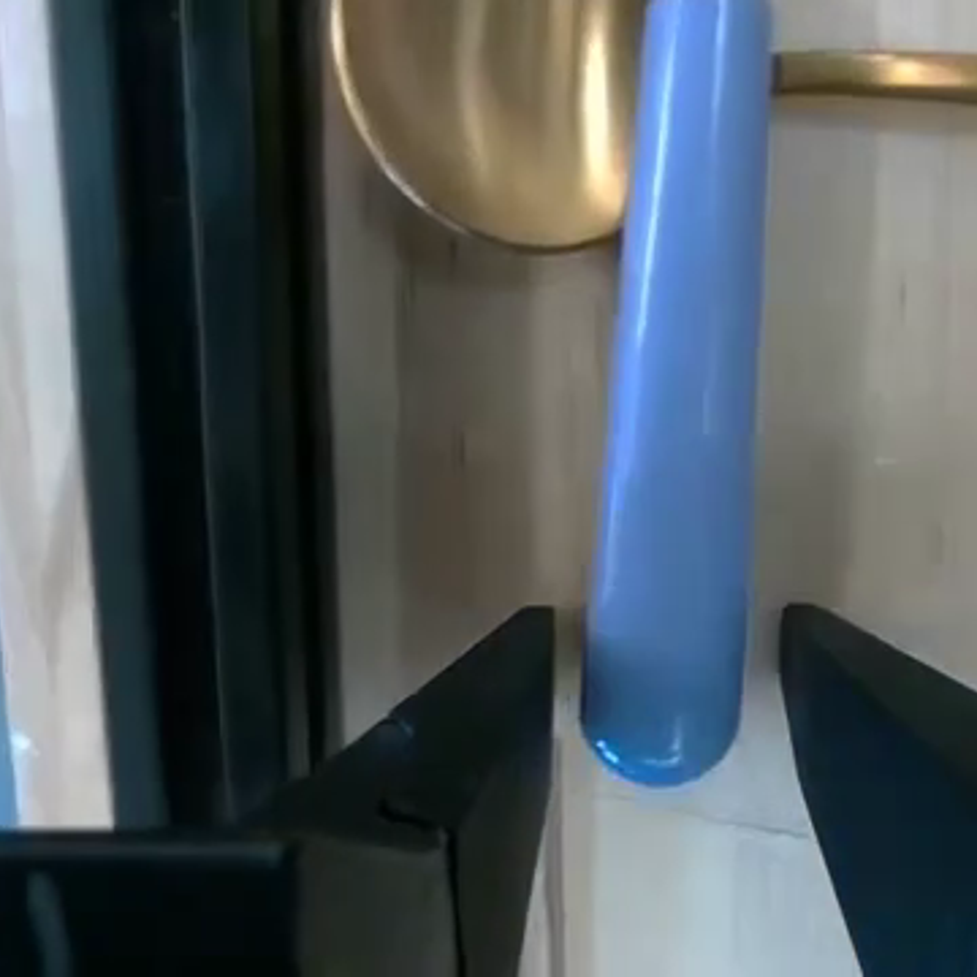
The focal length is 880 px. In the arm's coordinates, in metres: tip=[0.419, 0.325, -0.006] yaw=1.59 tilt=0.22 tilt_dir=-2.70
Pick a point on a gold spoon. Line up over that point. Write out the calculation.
Gold spoon: pixel (487, 123)
Going straight down, the gripper lands at: (678, 648)
Error right in the image ≈ -0.020 m
Error up in the image ≈ 0.059 m
Image right, in the arm's axes = (cos(yaw), sin(yaw)) = (cos(1.59), sin(1.59)) = (-0.019, 1.000)
Image up, in the arm's axes = (-sin(yaw), cos(yaw)) = (-1.000, -0.019)
Move = error right × image right + error up × image up = -0.020 × (-0.019, 1.000) + 0.059 × (-1.000, -0.019) = (-0.059, -0.021) m
Target = tip + move = (0.419, 0.325) + (-0.059, -0.021) = (0.360, 0.304) m
Length of the move = √((-0.059)² + (-0.021)²) = 0.063 m
Lined up already (within 0.02 m)? 0.063 ≥ 0.02, so no
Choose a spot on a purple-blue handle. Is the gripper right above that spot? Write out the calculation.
Purple-blue handle: pixel (674, 438)
Going straight down, the gripper lands at: (678, 648)
Error right in the image ≈ 0.000 m
Error up in the image ≈ 0.028 m
Image right, in the arm's axes = (cos(yaw), sin(yaw)) = (cos(1.59), sin(1.59)) = (-0.019, 1.000)
Image up, in the arm's axes = (-sin(yaw), cos(yaw)) = (-1.000, -0.019)
Move = error right × image right + error up × image up = 0.000 × (-0.019, 1.000) + 0.028 × (-1.000, -0.019) = (-0.028, -0.001) m
Target = tip + move = (0.419, 0.325) + (-0.028, -0.001) = (0.391, 0.324) m
Length of the move = √((-0.028)² + (-0.001)²) = 0.028 m
Lined up (within 0.02 m)? 0.028 ≥ 0.02, so no
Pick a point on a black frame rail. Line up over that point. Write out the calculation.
Black frame rail: pixel (215, 408)
Going straight down, the gripper lands at: (678, 648)
Error right in the image ≈ -0.048 m
Error up in the image ≈ 0.031 m
Image right, in the arm's axes = (cos(yaw), sin(yaw)) = (cos(1.59), sin(1.59)) = (-0.019, 1.000)
Image up, in the arm's axes = (-sin(yaw), cos(yaw)) = (-1.000, -0.019)
Move = error right × image right + error up × image up = -0.048 × (-0.019, 1.000) + 0.031 × (-1.000, -0.019) = (-0.030, -0.049) m
Target = tip + move = (0.419, 0.325) + (-0.030, -0.049) = (0.389, 0.276) m
Length of the move = √((-0.030)² + (-0.049)²) = 0.057 m
Lined up already (within 0.02 m)? 0.057 ≥ 0.02, so no
